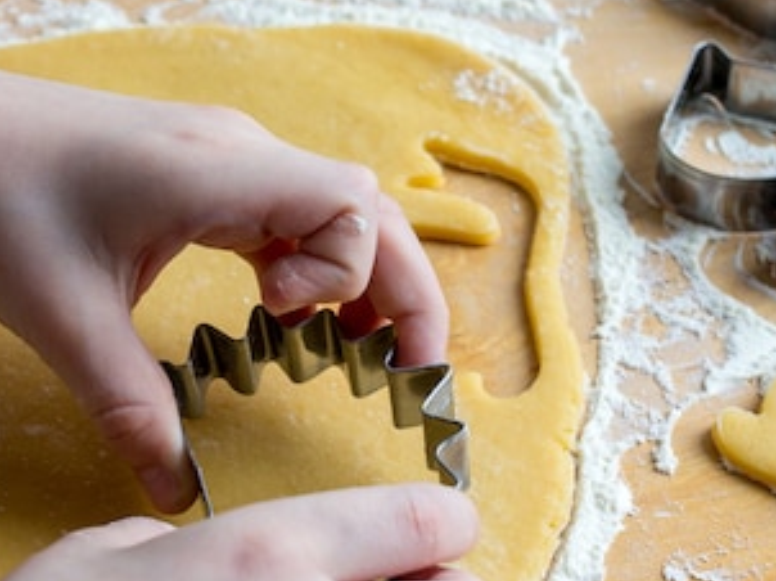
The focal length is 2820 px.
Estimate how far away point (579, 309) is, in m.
0.663
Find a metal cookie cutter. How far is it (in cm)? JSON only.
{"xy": [314, 361], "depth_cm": 62.4}
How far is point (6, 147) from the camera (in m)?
0.602
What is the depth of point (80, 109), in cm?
60.9
